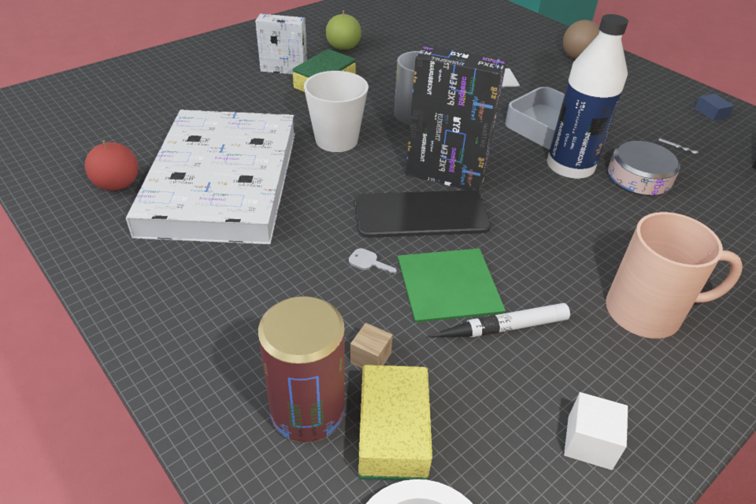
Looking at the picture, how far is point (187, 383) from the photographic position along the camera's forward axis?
0.573 meters

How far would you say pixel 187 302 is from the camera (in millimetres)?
645

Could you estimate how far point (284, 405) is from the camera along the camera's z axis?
49.5cm

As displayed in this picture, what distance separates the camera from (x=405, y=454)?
0.485m

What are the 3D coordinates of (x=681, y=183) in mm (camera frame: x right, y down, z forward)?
(411, -93, 832)

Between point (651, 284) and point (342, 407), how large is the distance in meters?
0.316

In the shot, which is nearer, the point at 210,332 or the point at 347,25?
the point at 210,332

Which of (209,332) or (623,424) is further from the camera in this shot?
(209,332)

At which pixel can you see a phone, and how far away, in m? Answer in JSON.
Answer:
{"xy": [421, 213], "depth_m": 0.752}

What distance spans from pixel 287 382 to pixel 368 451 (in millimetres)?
87

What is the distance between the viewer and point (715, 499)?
3.807 feet

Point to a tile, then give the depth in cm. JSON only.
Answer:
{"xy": [449, 285], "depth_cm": 67.2}

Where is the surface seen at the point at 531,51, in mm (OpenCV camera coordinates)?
(278, -362, 1110)

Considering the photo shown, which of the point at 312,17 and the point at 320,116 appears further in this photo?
the point at 312,17

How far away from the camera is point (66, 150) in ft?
2.744

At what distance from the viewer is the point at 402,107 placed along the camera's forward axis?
0.904 metres

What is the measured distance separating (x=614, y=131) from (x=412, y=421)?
617mm

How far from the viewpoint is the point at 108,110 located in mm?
913

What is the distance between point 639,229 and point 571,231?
15.4cm
